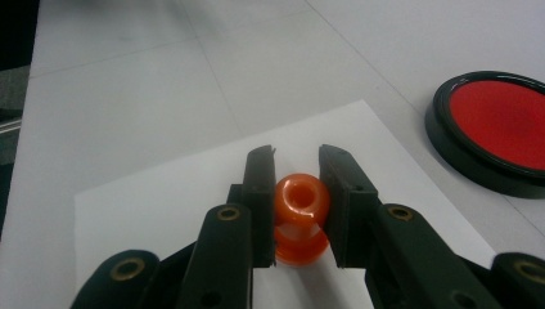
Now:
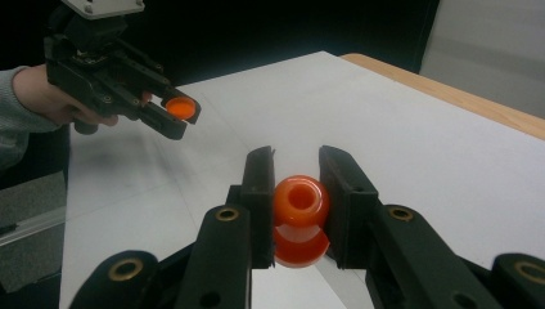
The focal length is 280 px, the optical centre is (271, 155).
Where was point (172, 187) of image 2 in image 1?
[191, 45]
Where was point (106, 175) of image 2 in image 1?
[92, 21]
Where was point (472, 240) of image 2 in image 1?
out of view
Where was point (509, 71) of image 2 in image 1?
out of view
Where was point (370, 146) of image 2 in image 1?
[511, 12]
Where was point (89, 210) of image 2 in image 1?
[64, 66]
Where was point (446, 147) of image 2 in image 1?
out of view
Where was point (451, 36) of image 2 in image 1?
out of view
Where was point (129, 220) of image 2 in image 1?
[123, 85]
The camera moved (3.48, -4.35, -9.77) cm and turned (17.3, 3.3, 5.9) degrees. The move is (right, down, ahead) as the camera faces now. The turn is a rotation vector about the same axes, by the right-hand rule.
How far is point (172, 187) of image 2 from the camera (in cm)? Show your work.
Match in image 1: (191, 45)
Lens distortion: small
Corrected for the turn = (191, 45) rotated by (-17.3, -3.3, -5.9) degrees = (173, 142)
Disparity in y = 142 - 187 = -45 px
Pixels from centre = 142 - 155 = -13 px
Depth = (focal length * move down - pixels from centre * move ahead) / disparity = (280 * (-4.35) - (-13) * (-9.77)) / (-45) = (-1218 - 127.01) / (-45) = -1345.01 / (-45) = 29.9 cm
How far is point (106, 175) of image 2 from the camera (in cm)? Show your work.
Match in image 1: (92, 21)
Lens distortion: small
Corrected for the turn = (92, 21) rotated by (-17.3, -3.3, -5.9) degrees = (76, 129)
Disparity in y = 129 - 175 = -46 px
Pixels from centre = 129 - 155 = -26 px
Depth = (focal length * move down - pixels from centre * move ahead) / disparity = (280 * (-4.35) - (-26) * (-9.77)) / (-46) = (-1218 - 254.02) / (-46) = -1472.02 / (-46) = 32.0 cm
